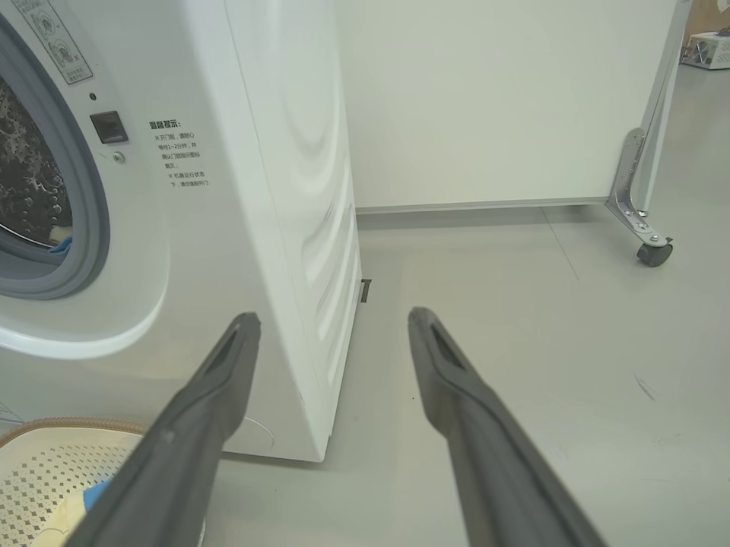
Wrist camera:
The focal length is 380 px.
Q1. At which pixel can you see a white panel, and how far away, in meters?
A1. (496, 99), 0.82 m

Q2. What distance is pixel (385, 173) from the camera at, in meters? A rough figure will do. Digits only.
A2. 0.93

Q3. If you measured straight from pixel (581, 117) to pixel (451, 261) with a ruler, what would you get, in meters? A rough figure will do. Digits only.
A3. 0.41

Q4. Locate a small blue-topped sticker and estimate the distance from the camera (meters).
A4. not in frame

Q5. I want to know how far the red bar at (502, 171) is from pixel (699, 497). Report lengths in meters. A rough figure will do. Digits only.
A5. red bar not found

